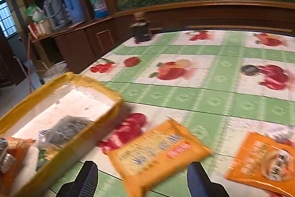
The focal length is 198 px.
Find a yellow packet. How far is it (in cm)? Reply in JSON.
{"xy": [158, 156], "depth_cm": 21.1}
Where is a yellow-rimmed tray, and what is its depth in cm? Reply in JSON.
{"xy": [85, 140], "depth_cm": 25.9}
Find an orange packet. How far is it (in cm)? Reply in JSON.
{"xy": [269, 166], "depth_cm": 16.8}
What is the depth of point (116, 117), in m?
0.292
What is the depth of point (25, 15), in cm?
163.3
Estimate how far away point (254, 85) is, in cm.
28.9
